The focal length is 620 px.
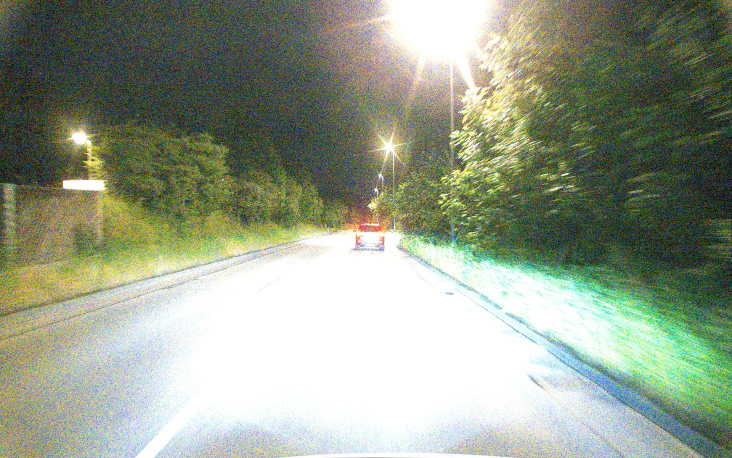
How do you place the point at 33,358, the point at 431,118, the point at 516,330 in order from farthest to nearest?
1. the point at 431,118
2. the point at 516,330
3. the point at 33,358

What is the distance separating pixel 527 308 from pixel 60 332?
688 centimetres

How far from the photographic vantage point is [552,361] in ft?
23.6

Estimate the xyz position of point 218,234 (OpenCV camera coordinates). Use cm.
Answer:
(-632, 38, 2532)

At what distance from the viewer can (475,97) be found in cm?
1538

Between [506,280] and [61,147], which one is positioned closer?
[506,280]

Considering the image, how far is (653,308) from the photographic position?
5964 mm

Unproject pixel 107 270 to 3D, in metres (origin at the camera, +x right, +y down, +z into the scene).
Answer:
(-5.82, 0.95, 13.56)

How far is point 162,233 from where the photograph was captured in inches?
827

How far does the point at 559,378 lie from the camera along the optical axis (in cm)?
651

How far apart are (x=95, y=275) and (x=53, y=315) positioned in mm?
2869

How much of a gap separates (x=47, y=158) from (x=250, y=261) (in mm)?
30071

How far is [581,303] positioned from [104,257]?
11.3m

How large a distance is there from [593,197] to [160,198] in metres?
18.7

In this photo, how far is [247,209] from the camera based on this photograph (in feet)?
121

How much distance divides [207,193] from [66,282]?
12.9 meters

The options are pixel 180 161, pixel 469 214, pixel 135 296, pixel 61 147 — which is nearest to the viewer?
pixel 135 296

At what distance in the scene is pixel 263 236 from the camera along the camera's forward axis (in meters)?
34.9

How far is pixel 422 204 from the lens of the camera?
102 feet

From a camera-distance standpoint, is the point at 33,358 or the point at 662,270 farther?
the point at 662,270

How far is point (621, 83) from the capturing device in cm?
784

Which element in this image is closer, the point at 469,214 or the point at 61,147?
the point at 469,214

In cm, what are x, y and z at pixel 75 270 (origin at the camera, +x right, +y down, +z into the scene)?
(-618, 90, 1285)
